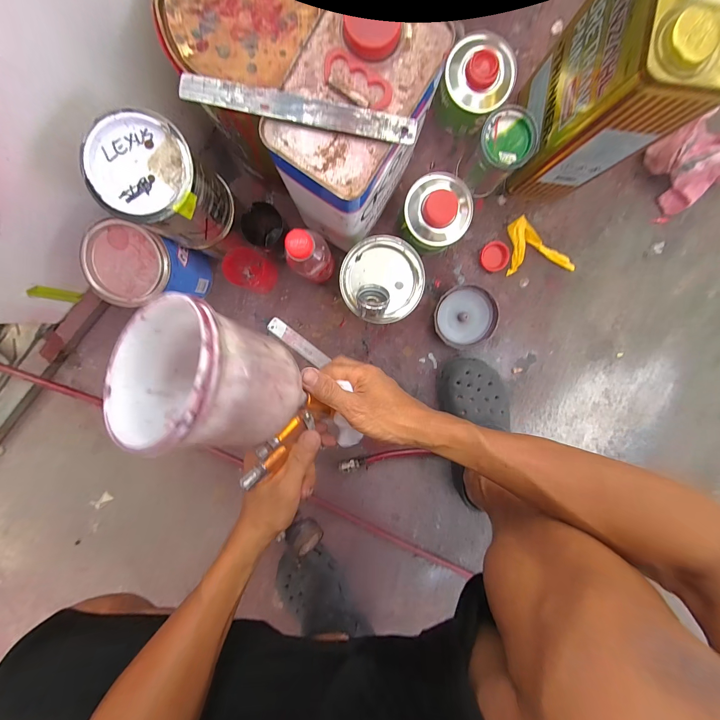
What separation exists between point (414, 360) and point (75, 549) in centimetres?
72.9

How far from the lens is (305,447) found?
31.8cm

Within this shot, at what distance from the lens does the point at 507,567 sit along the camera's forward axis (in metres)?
0.25

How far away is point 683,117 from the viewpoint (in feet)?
1.02

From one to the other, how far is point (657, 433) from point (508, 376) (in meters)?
0.30

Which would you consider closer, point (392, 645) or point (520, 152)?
point (392, 645)

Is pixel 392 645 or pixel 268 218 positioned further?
pixel 268 218

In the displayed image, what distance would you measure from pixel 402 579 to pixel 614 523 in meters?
0.51

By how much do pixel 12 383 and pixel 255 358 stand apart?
0.59m

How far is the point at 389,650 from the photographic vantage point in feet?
1.12

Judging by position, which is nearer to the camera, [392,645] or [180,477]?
[392,645]

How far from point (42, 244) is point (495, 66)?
2.129 feet

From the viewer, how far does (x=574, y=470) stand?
247 millimetres

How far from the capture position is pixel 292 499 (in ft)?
1.03

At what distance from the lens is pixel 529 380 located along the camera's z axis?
557 millimetres

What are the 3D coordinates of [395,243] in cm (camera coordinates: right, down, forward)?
(4.6, -15.0, 39.5)

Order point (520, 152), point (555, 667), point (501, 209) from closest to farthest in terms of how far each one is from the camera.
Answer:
point (555, 667) → point (520, 152) → point (501, 209)

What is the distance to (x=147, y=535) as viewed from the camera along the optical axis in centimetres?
60.0

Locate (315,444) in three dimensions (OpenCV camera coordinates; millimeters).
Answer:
(-47, 88, 319)

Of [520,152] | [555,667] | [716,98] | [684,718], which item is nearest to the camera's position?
[684,718]

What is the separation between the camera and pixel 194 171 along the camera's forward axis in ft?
0.98

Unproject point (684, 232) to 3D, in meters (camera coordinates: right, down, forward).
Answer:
(0.573, -0.226, 0.544)

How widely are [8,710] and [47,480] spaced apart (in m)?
0.37
